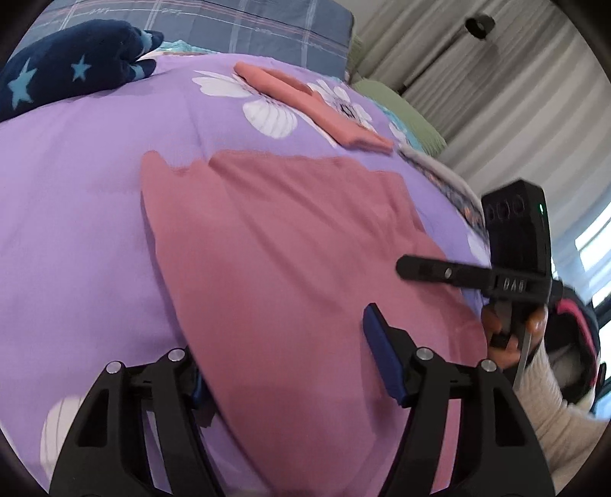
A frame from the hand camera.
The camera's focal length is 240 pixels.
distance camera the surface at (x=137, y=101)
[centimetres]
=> The range from the camera to the surface at (x=137, y=101) is 13.5 cm.
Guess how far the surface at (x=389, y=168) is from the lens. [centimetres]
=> From the viewpoint of this photo, the surface at (x=389, y=168) is 31.4 cm away.
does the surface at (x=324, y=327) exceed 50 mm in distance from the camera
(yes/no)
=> Yes
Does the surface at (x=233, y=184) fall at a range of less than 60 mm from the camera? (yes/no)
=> No
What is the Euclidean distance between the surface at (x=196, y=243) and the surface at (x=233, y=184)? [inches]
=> The surface at (x=196, y=243) and the surface at (x=233, y=184) sit about 2.2 in from each other.
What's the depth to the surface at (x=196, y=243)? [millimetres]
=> The camera sees the surface at (x=196, y=243) at a depth of 95 mm.
